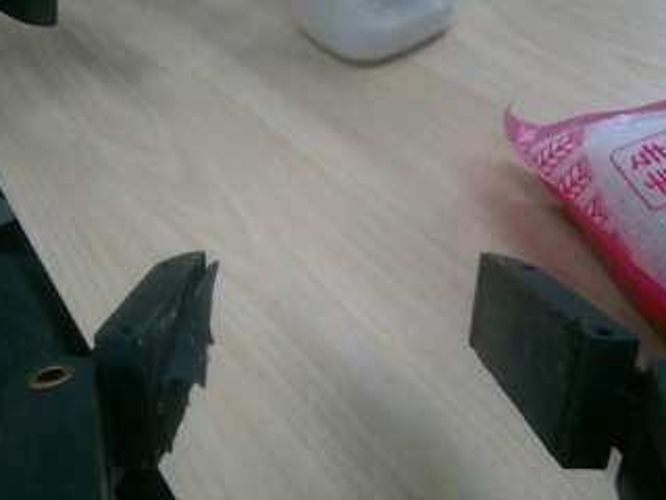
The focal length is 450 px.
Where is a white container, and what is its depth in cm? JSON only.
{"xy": [365, 30], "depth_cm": 21.3}
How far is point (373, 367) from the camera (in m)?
0.14
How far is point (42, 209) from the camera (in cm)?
19.3
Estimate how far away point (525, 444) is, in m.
0.12
